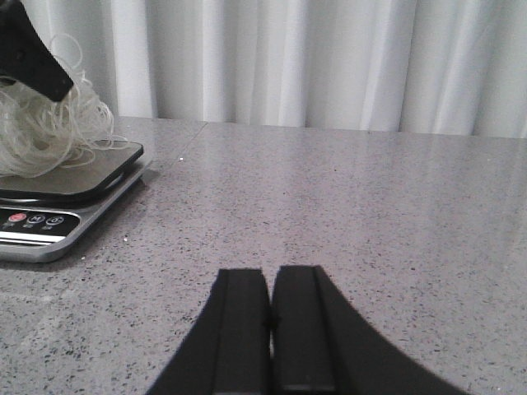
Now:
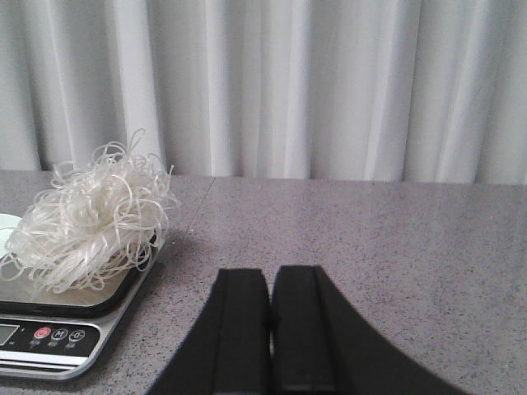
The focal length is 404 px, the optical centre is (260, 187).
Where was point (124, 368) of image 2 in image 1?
[105, 255]
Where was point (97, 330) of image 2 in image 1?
[77, 217]
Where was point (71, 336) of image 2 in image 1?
[48, 221]
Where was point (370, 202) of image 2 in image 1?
[365, 145]
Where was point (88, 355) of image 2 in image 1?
[66, 235]
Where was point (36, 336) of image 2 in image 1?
[11, 219]
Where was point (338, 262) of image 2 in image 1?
[332, 187]
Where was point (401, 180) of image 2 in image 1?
[397, 131]
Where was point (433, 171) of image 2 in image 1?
[430, 123]
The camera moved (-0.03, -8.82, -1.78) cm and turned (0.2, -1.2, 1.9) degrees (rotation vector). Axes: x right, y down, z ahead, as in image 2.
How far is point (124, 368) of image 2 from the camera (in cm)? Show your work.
Match in image 1: (105, 255)
Lens distortion: small
Without the rotation = (105, 255) rotated by (-0.2, 1.2, -1.9) degrees = (117, 261)
Parallax in y = 261 − 368 = -107 px
Pixels from centre = 261 − 187 = 74 px
Depth = (focal length × move down − pixels from centre × move ahead) / parallax = (404 × (-8.82) − 74 × (-1.78)) / (-107) = (-3563.28 − (-131.72)) / (-107) = -3431.56 / (-107) = 32.1 cm
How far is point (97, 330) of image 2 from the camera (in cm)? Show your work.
Match in image 1: (77, 217)
Lens distortion: small
Without the rotation = (77, 217) rotated by (-0.2, 1.2, -1.9) degrees = (88, 224)
Parallax in y = 224 − 330 = -106 px
Pixels from centre = 224 − 187 = 37 px
Depth = (focal length × move down − pixels from centre × move ahead) / parallax = (404 × (-8.82) − 37 × (-1.78)) / (-106) = (-3563.28 − (-65.86)) / (-106) = -3497.42 / (-106) = 33.0 cm
